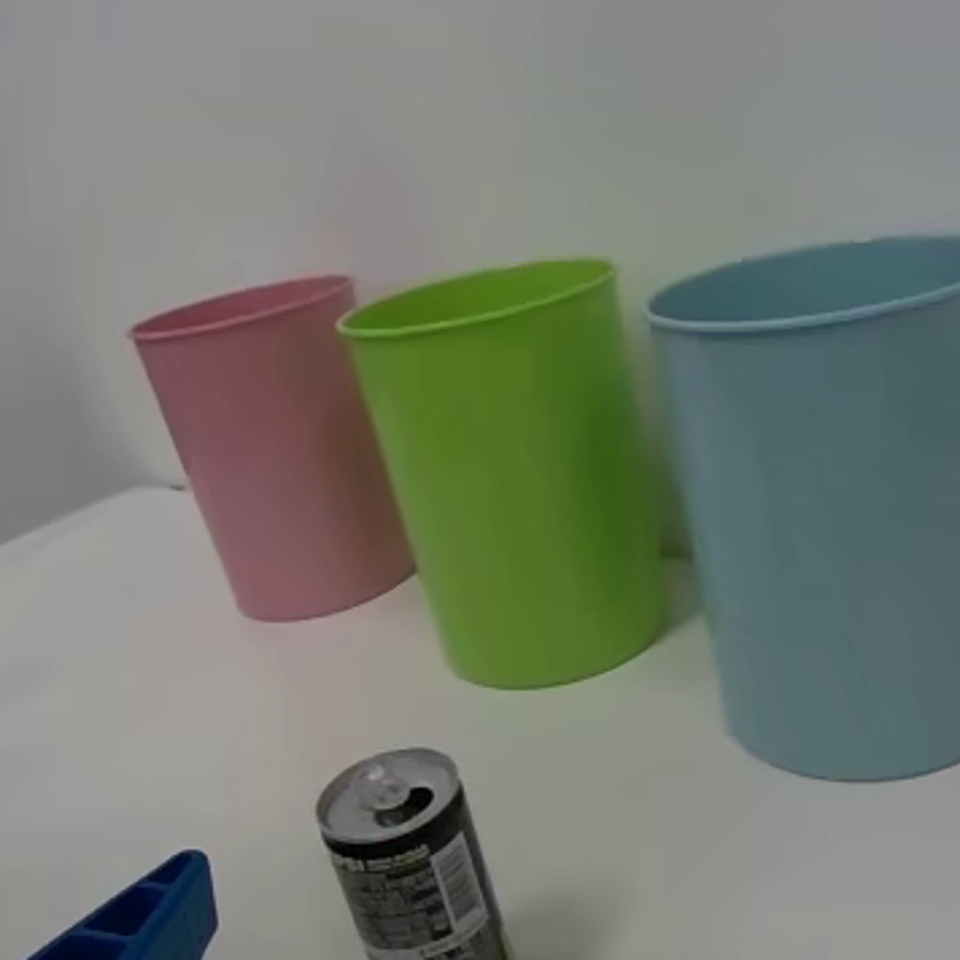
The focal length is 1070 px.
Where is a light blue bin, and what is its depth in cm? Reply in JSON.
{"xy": [842, 465], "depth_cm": 42.6}
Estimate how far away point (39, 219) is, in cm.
104.8
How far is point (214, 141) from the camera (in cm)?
85.0
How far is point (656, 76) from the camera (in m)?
0.611
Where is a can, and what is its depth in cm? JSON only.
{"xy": [408, 853], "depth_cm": 36.0}
